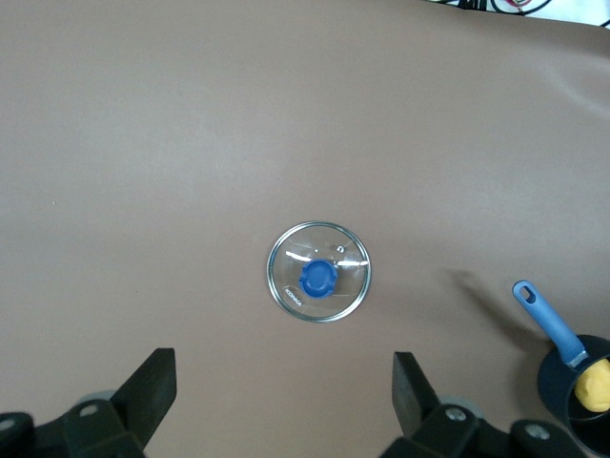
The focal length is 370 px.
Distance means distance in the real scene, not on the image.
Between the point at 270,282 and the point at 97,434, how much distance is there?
539 mm

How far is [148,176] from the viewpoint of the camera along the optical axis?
62.0 cm

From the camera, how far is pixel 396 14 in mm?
591

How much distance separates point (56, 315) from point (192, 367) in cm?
25.5

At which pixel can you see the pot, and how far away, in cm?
[558,383], 57.3 cm

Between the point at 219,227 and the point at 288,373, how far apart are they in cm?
28.0

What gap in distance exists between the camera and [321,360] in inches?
25.22

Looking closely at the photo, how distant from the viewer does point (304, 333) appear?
63.7cm

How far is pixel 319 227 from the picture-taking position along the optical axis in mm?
620

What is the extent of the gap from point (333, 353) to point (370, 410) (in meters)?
0.123

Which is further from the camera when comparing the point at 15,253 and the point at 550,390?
the point at 15,253

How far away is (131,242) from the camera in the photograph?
2.069 ft

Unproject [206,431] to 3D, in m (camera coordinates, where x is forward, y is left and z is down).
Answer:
(0.657, 0.182, 0.356)

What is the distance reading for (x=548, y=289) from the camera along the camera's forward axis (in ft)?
2.039

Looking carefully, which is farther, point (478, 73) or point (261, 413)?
point (261, 413)

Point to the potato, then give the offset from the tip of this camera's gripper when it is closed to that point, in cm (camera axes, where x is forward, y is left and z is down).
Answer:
[593,385], offset (41.0, -45.7, 17.5)

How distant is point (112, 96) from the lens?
610 mm

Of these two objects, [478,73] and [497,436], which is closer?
[497,436]

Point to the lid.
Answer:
(319, 272)

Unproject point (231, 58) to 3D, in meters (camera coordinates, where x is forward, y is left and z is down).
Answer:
(0.602, 0.126, -0.285)
